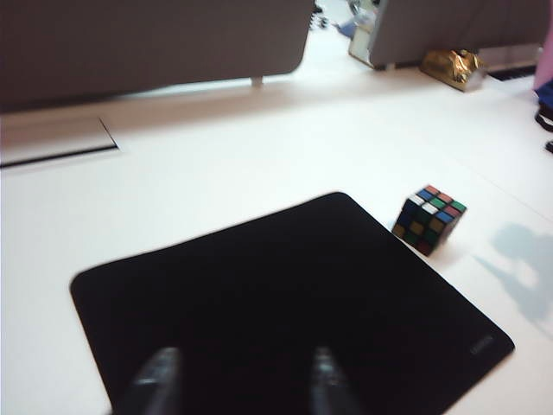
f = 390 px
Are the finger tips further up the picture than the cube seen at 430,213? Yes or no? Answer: no
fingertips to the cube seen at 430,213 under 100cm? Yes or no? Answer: yes
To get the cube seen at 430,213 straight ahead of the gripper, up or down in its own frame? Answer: down
